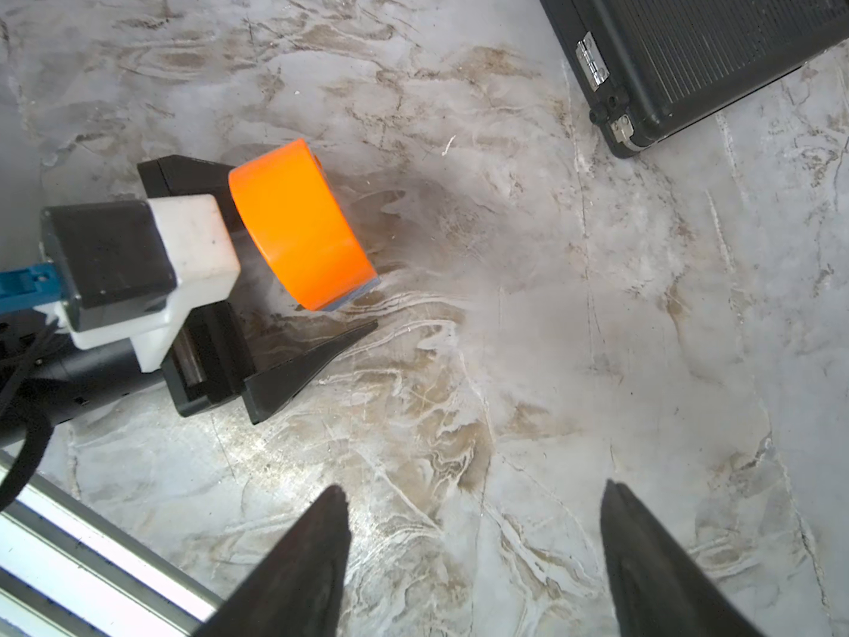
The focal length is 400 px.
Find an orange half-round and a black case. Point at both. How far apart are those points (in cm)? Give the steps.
Orange half-round: at (303, 235), depth: about 15.4 cm
Black case: at (688, 9), depth: about 27.7 cm
Difference in the image plane: about 26.4 cm
Depth difference = 27.7 - 15.4 = 12.3 cm
Straight-line distance = sqrt(difference in the image plane^2 + depth difference^2) = sqrt(26.4^2 + 12.3^2) = 29.1 cm
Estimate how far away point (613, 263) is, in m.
0.320
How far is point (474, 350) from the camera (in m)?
0.291
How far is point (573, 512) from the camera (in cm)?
29.5
